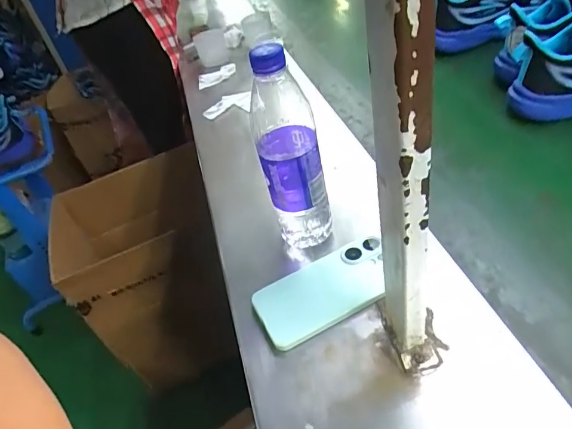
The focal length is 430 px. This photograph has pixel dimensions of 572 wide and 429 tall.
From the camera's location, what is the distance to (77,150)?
5.448 feet

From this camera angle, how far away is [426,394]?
36.8 centimetres

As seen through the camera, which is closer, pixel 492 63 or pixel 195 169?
pixel 492 63

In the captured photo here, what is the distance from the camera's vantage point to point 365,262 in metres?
0.47

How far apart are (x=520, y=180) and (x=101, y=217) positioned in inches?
40.03

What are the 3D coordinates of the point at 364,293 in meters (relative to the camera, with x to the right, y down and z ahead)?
(0.079, 0.080, 0.438)

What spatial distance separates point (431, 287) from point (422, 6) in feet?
0.93

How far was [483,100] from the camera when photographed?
61.4 cm

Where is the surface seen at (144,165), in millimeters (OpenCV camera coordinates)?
(-367, -127, 1124)

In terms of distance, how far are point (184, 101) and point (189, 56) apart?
0.10 metres

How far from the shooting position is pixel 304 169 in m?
0.43

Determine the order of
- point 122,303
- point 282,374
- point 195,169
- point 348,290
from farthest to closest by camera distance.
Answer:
point 195,169 > point 122,303 > point 348,290 > point 282,374

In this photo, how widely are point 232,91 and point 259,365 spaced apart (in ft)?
1.93

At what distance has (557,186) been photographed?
54.8cm

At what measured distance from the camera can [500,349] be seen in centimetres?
39.2

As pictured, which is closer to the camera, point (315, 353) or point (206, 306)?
point (315, 353)

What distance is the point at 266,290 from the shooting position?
464 mm

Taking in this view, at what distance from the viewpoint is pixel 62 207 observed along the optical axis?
1143 mm

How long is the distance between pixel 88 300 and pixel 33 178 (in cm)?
67.1

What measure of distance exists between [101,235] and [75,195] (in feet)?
0.42

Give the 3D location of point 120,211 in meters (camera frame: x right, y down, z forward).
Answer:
(-0.450, -0.007, 1.185)

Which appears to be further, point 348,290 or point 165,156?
point 165,156

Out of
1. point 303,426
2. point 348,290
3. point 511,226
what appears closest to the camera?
point 303,426
